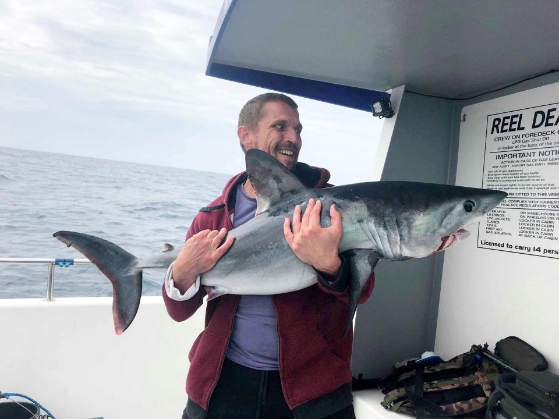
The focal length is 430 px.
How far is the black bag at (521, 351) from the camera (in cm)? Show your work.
Opposite edges: (499, 340), (545, 370)
Physical span ≈ 32.7 cm
Apparent span = √((545 − 499)² + (370 − 340)²) = 55 px
Distance from the camera = focal length × physical span ÷ apparent span = 430 × 32.7 ÷ 55 = 255.7 cm
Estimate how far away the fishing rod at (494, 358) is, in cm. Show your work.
Opposite edges: (472, 346), (518, 371)
Physical span ≈ 32.6 cm
Apparent span = √((518 − 472)² + (371 − 346)²) = 52 px
Distance from the camera = focal length × physical span ÷ apparent span = 430 × 32.6 ÷ 52 = 269.6 cm
